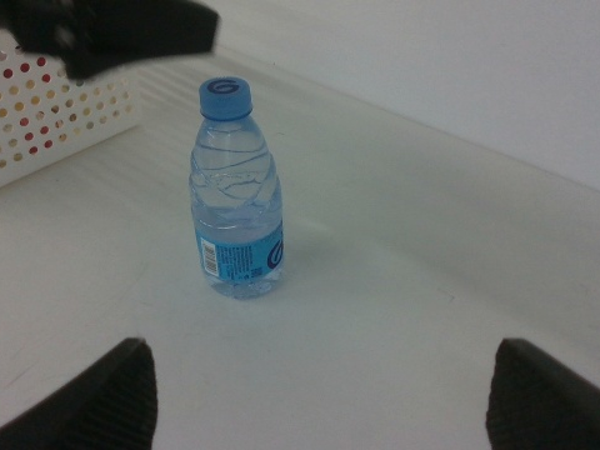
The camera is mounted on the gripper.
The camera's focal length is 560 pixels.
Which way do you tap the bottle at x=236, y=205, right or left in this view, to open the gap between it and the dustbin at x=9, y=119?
right
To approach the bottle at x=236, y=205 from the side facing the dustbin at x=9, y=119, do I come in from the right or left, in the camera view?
left
